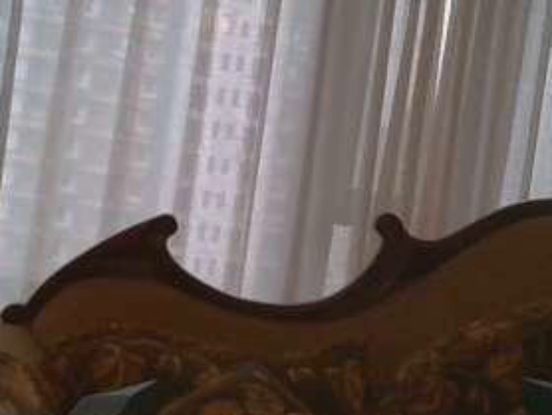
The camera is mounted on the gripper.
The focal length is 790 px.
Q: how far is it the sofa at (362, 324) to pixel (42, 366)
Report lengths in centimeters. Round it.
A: My estimate is 75 centimeters.
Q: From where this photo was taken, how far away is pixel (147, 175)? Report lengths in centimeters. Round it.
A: About 245 centimeters.
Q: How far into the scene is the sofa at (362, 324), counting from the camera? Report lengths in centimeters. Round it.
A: 190 centimeters.
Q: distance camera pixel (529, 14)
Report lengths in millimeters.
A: That's 2607 millimeters.
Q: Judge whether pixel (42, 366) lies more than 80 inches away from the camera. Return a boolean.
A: False
